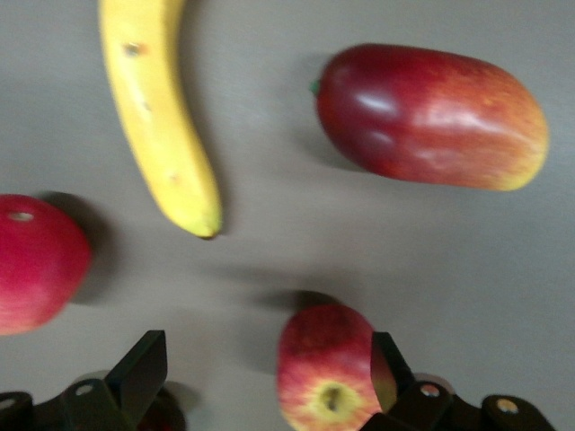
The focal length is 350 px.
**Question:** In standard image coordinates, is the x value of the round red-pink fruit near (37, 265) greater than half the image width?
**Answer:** No

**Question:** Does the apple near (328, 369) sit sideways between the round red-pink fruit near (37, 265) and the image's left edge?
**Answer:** No

